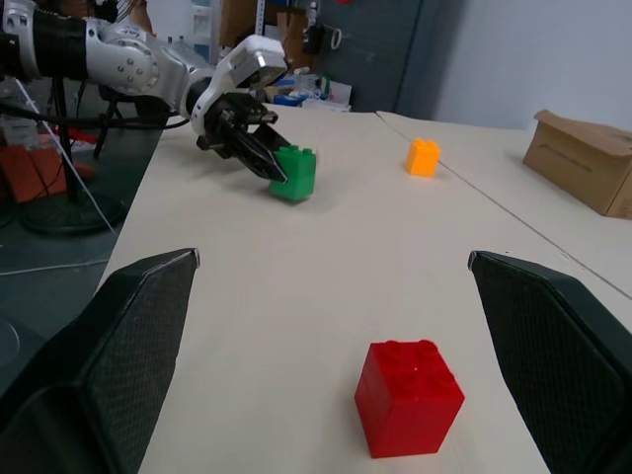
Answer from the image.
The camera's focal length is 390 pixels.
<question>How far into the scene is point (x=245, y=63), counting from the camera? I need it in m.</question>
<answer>0.34</answer>
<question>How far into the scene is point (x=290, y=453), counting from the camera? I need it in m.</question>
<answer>0.16</answer>
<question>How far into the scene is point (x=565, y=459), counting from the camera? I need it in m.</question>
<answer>0.06</answer>
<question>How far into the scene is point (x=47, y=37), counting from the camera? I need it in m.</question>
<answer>0.33</answer>
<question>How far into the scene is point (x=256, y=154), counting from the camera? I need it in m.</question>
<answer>0.35</answer>
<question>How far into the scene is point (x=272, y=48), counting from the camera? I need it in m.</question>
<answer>0.35</answer>
